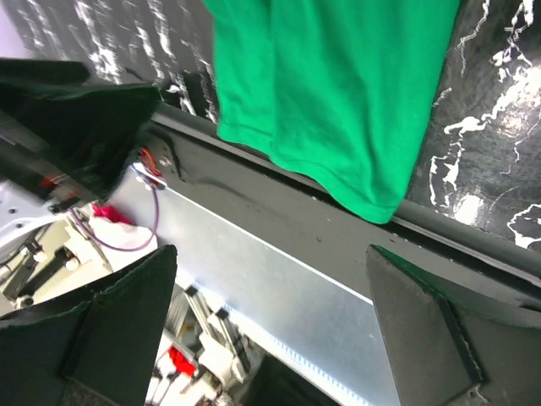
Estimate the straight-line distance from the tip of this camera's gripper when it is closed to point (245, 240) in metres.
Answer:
0.342

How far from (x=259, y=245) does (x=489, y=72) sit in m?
0.347

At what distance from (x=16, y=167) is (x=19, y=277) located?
1353 mm

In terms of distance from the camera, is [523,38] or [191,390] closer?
[523,38]

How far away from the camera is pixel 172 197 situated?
556 mm

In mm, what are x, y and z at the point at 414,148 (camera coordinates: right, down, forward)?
(97, -40, 226)

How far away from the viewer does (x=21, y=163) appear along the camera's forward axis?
0.576 feet

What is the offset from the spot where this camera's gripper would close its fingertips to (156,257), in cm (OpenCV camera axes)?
(-4.2, 0.0, -2.5)

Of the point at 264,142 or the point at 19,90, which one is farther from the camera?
the point at 264,142

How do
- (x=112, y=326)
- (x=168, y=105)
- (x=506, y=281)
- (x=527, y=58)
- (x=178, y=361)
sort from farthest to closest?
1. (x=178, y=361)
2. (x=168, y=105)
3. (x=506, y=281)
4. (x=527, y=58)
5. (x=112, y=326)

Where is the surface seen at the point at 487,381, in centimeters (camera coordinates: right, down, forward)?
(4.3, 3.5, 6.6)

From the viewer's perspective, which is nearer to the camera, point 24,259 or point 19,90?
point 19,90

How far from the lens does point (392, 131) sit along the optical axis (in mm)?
223

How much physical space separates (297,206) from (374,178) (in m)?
0.119

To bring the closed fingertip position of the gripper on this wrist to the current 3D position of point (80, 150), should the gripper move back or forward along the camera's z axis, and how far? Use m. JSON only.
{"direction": "forward", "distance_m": 0.030}

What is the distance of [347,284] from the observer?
39.3 centimetres

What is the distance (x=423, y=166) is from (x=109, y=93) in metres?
0.211

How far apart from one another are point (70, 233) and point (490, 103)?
1.516 metres

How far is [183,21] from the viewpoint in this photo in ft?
0.965

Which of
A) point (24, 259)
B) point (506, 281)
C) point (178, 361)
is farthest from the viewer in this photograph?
point (178, 361)

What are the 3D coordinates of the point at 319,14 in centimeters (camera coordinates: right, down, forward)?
(2.7, -11.4, 19.5)

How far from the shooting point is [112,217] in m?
0.820

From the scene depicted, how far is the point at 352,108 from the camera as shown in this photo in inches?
8.88

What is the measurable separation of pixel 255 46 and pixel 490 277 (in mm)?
256

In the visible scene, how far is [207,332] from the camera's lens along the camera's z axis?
3.247 feet

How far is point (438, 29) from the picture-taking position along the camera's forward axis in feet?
0.572

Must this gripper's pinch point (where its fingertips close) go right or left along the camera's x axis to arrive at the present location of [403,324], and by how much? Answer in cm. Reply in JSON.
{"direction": "right", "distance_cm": 4.4}
